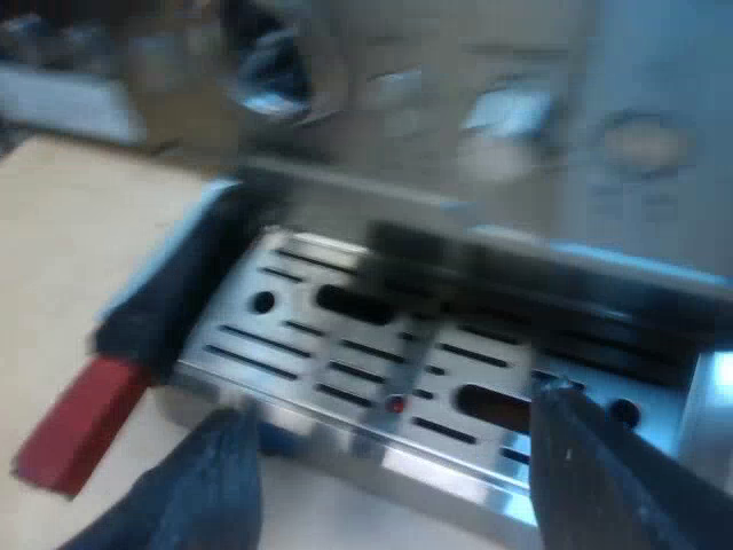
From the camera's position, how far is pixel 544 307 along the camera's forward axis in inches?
15.81

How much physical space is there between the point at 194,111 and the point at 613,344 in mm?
255

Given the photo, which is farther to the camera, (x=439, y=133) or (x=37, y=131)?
(x=37, y=131)

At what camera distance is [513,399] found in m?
0.373

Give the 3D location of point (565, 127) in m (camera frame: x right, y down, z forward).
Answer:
(0.046, -0.039, 0.172)

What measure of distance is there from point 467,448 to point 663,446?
0.094 m

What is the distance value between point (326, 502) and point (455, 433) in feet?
0.325

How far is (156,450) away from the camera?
0.457 metres

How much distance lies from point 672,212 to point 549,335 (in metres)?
0.219

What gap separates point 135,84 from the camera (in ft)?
0.778

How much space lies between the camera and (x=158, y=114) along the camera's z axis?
0.800 ft

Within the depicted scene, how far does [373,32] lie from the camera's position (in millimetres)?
175

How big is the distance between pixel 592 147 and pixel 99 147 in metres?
0.196

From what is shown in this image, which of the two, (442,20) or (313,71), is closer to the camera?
(442,20)

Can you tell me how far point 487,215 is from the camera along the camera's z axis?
207 millimetres

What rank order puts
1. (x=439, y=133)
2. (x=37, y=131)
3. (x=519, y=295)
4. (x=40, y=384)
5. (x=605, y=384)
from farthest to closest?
1. (x=40, y=384)
2. (x=519, y=295)
3. (x=605, y=384)
4. (x=37, y=131)
5. (x=439, y=133)

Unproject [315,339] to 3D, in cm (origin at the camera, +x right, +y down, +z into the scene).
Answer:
(-3.7, 3.1, 41.7)

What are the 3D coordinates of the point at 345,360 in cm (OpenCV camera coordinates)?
(-1.8, 4.2, 40.5)

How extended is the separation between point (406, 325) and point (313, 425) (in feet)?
0.261

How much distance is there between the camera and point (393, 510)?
404 millimetres

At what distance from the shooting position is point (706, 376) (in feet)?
1.182

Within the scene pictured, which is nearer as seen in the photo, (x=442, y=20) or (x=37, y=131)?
(x=442, y=20)

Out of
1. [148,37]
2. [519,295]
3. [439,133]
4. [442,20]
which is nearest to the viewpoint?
[442,20]
